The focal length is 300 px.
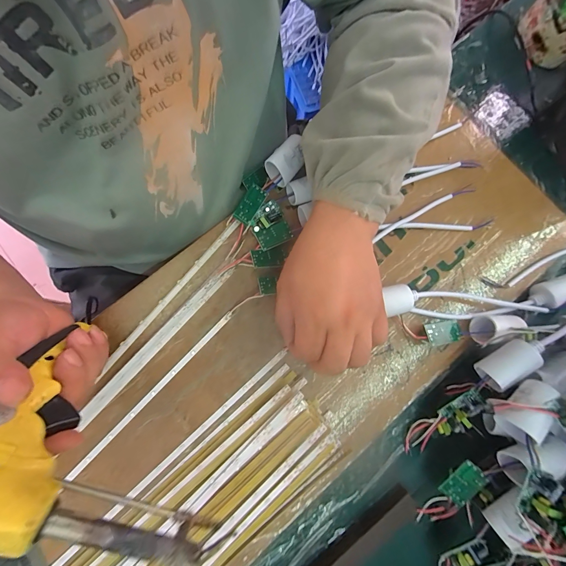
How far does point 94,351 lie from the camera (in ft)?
0.788

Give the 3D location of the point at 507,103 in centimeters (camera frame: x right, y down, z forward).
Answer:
(27.0, -21.6, 35.8)

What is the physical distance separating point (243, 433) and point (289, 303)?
4.98 inches

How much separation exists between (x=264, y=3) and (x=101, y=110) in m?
0.131

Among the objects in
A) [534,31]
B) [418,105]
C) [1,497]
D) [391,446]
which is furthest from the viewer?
[534,31]

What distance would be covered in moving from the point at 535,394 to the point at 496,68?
375 mm

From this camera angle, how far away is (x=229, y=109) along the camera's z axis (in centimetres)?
25.0

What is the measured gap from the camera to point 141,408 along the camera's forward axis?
277 mm

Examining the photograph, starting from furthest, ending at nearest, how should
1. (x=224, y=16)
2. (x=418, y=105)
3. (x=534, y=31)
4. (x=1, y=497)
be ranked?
(x=534, y=31) → (x=418, y=105) → (x=224, y=16) → (x=1, y=497)

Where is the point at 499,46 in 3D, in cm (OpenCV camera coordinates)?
(26.3, -28.7, 36.3)

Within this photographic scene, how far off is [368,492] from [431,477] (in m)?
0.068

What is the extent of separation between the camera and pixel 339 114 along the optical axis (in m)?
0.241

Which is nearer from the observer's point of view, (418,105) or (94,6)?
(94,6)

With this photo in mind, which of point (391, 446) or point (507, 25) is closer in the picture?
point (391, 446)

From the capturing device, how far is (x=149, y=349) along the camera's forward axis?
0.285 metres

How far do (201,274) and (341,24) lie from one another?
25.2cm

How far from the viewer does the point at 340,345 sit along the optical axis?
0.759 ft

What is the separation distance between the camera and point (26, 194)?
23.7 centimetres

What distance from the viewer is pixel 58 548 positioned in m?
0.258

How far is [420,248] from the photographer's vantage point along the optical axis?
317 millimetres

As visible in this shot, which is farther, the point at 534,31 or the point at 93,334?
the point at 534,31

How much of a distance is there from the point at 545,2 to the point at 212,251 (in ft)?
1.507

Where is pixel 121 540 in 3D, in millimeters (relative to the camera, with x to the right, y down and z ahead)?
(-88, 141, 163)
